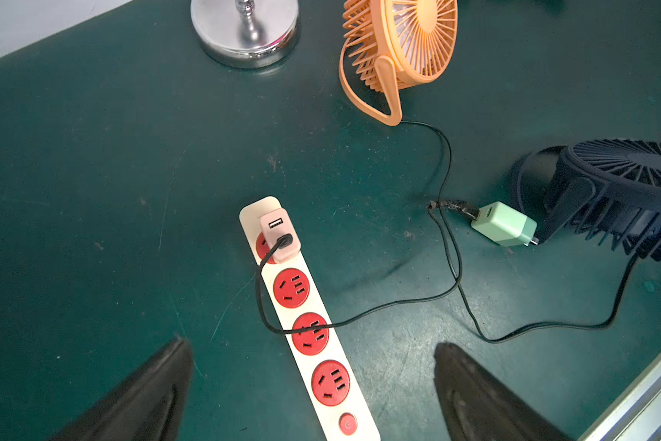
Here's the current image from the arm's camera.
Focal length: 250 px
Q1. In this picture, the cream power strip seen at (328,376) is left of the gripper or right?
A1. Right

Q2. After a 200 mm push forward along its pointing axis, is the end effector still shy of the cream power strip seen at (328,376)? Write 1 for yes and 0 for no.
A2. 0

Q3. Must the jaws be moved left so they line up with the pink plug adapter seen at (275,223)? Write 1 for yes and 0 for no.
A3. 1

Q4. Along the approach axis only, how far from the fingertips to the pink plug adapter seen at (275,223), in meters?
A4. 0.129 m

